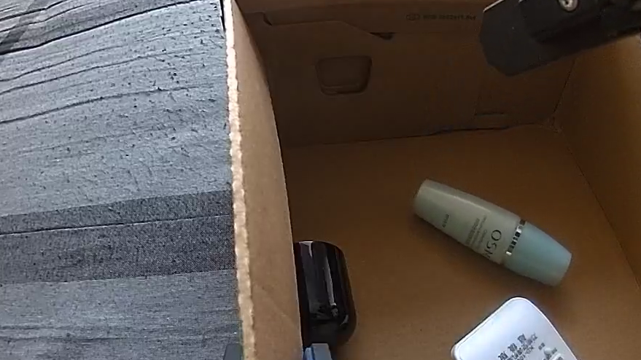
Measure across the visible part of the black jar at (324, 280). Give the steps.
True span ≈ 4.5 cm
Edges: (321, 241), (331, 347)
Apparent span = √((331 − 321)² + (347 − 241)²) = 106 px
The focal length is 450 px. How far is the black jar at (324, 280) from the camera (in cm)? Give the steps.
Depth = focal length × true span / apparent span = 450 × 4.5 / 106 = 19.1 cm
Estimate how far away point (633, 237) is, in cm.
19.7
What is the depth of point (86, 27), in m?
0.398
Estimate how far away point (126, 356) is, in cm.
20.5
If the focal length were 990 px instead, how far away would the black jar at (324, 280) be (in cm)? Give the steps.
Depth = focal length × true span / apparent span = 990 × 4.5 / 106 = 42.0 cm
